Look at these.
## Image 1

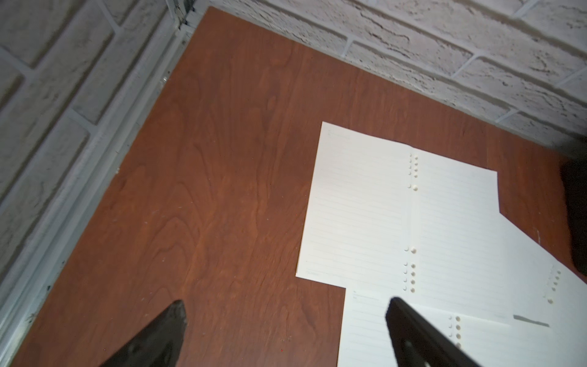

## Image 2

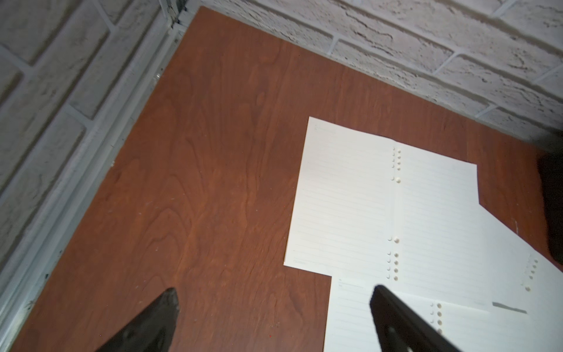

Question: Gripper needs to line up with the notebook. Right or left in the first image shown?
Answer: right

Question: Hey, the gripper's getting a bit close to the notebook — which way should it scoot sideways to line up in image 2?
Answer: right

